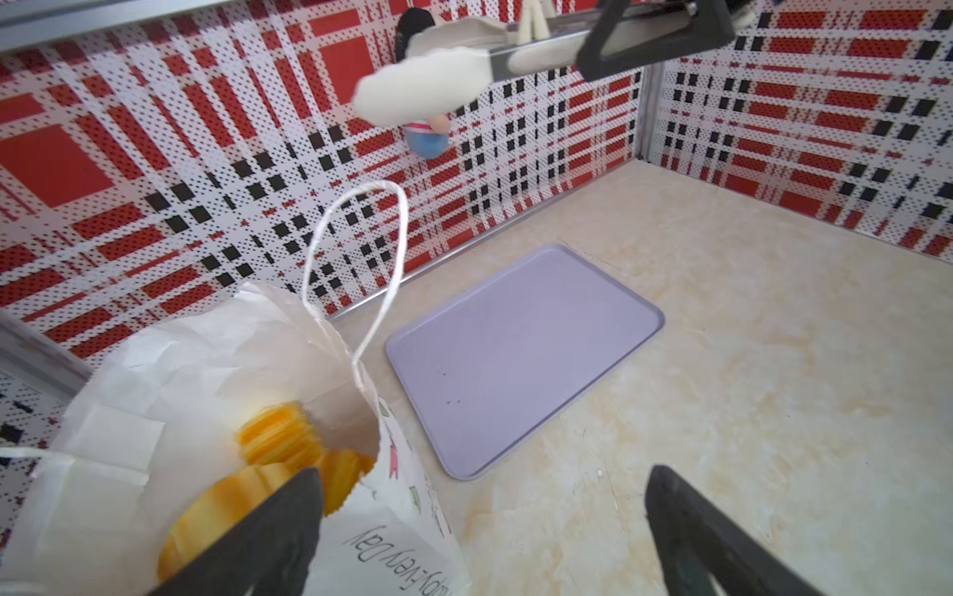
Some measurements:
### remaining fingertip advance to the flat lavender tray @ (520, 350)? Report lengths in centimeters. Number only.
35.4

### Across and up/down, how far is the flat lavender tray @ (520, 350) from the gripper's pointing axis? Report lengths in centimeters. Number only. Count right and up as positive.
(+6.0, -21.2)

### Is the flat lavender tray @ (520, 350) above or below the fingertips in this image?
above

